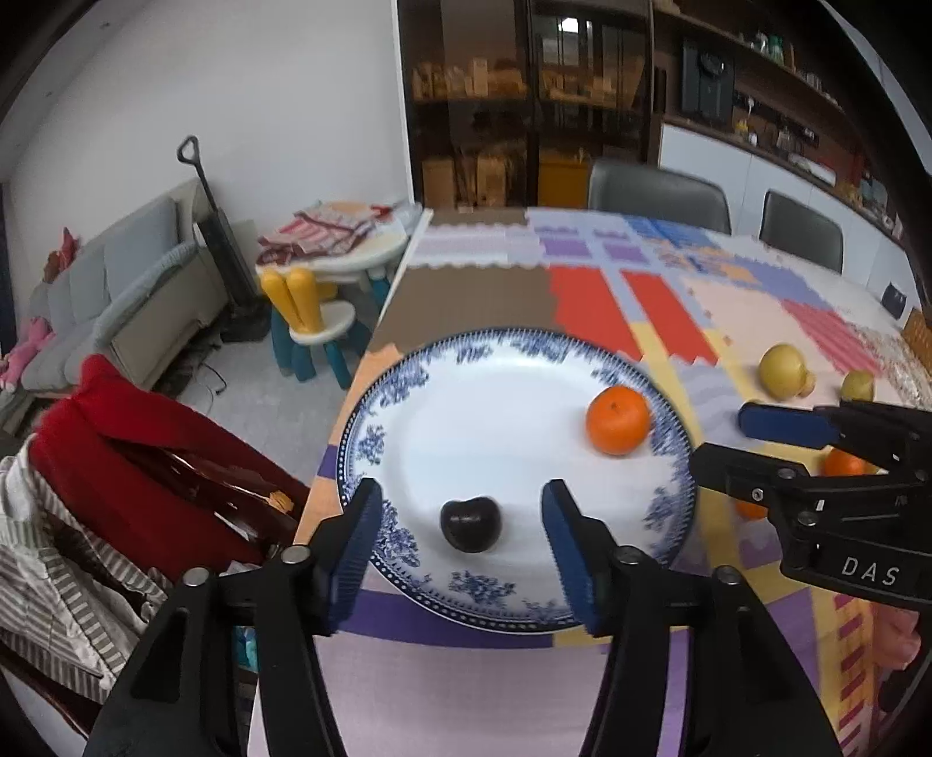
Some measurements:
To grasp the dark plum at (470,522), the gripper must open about 28 millimeters.
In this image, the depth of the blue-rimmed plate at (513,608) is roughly 136 millimeters.
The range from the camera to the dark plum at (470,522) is 156 millimeters.
